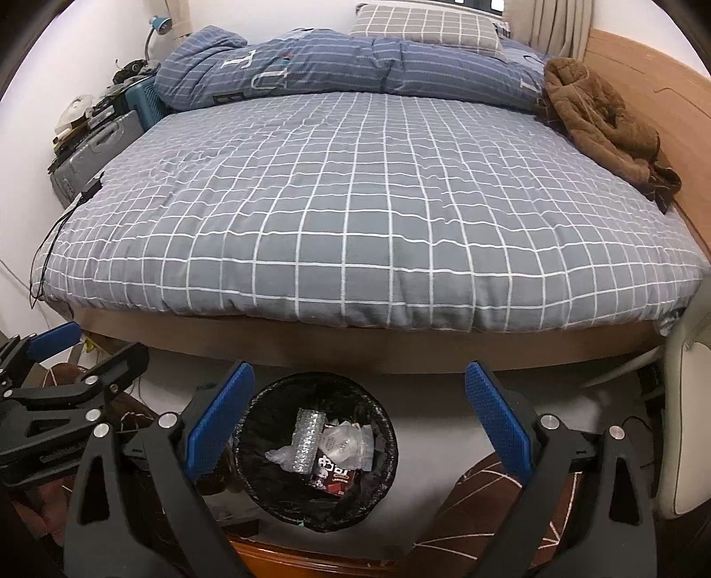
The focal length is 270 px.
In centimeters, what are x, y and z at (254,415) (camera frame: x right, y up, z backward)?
(-19.6, -22.8, -43.5)

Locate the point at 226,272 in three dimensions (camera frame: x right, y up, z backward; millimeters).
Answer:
(-153, 20, -284)

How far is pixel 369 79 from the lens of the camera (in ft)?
2.364

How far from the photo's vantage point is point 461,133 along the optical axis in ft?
1.709

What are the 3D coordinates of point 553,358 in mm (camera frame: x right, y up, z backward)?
(367, -130, -420)

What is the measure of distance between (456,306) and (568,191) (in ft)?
1.169

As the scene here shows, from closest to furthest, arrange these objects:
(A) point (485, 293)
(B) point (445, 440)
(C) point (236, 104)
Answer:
(A) point (485, 293), (B) point (445, 440), (C) point (236, 104)

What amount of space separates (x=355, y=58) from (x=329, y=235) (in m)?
0.793

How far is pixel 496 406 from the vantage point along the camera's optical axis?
8.1cm

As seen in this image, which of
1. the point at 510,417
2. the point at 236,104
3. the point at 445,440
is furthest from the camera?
the point at 236,104

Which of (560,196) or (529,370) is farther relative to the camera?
(529,370)

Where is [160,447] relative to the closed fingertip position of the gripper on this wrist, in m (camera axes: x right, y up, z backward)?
(-0.058, -0.008, 0.077)

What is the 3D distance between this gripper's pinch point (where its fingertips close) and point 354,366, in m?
0.337

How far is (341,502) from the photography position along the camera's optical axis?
1.231 ft

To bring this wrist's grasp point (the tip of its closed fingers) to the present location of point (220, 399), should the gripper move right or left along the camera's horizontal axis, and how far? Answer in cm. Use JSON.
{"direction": "left", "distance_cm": 4.9}

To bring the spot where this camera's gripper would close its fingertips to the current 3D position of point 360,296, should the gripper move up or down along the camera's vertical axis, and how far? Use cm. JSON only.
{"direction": "up", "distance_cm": 3.0}

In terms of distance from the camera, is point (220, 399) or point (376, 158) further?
point (376, 158)

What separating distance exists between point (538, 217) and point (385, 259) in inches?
9.84

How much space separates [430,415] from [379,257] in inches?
20.55

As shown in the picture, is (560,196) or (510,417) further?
(560,196)

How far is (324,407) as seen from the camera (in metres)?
0.509

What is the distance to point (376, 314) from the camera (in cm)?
28.6

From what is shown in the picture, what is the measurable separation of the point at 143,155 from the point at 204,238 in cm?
61.6

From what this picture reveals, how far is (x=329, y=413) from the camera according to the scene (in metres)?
0.515

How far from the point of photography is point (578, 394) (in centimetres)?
61.4

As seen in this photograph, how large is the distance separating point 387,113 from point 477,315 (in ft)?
1.959

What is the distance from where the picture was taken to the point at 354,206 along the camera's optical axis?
1.032 feet
